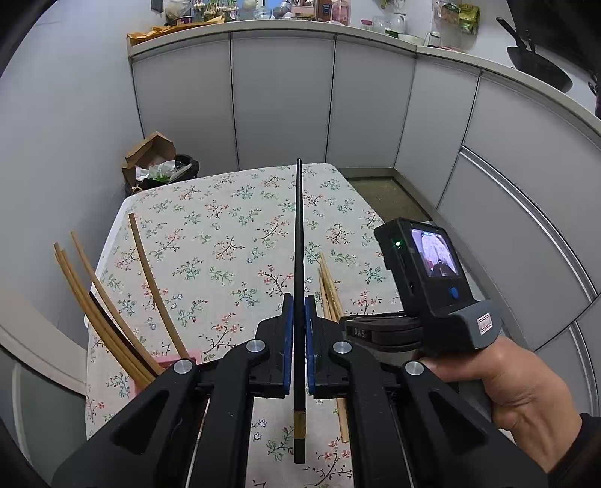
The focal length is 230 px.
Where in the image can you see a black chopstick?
(298, 240)

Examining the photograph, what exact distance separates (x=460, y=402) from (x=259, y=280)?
1.059 feet

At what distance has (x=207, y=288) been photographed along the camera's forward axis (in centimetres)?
33.0

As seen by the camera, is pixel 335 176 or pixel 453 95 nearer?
pixel 335 176

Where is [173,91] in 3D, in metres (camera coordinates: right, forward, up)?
(-0.486, 0.641, 0.593)

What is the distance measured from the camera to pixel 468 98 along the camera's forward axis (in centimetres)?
54.5

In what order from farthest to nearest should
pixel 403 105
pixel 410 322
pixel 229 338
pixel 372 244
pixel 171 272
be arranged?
pixel 403 105 → pixel 372 244 → pixel 171 272 → pixel 229 338 → pixel 410 322

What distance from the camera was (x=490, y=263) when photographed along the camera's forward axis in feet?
2.073

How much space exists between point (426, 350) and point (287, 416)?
0.593 feet

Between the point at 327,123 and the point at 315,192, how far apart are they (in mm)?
579

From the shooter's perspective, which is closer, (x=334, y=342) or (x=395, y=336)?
(x=334, y=342)

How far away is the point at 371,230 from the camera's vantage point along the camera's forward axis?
0.432 meters

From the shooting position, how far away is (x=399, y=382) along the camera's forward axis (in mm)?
63

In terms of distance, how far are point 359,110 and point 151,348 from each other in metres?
1.086

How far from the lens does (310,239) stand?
41.2 centimetres

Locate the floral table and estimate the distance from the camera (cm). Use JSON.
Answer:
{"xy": [225, 225], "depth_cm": 42.5}

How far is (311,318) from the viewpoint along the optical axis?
0.329 ft

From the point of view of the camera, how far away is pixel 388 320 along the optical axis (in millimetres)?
152

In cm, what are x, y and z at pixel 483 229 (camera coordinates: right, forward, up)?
(66.4, 64.7, 5.9)
